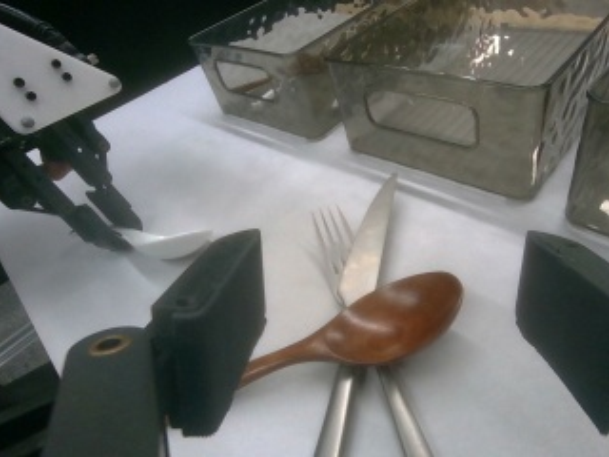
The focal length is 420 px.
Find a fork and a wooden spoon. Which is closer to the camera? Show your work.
Fork: pixel (332, 237), depth ≈ 26.8 cm
Wooden spoon: pixel (379, 322), depth ≈ 18.4 cm
Comparison: 18.4 < 26.8
Answer: wooden spoon
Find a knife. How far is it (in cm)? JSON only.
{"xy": [370, 237], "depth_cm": 24.3}
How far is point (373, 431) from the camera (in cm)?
17.6
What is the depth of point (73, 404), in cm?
5.2
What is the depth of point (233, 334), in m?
0.078
